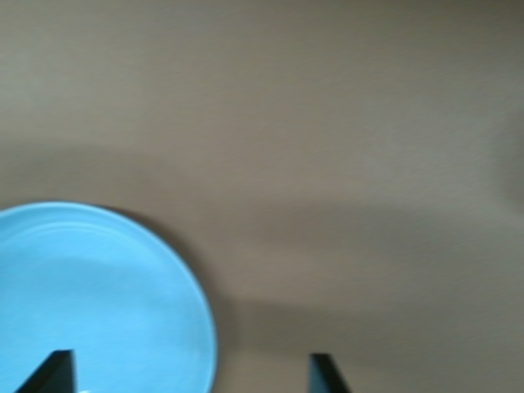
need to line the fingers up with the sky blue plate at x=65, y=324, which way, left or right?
left
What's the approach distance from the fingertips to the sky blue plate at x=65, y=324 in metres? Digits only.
0.115
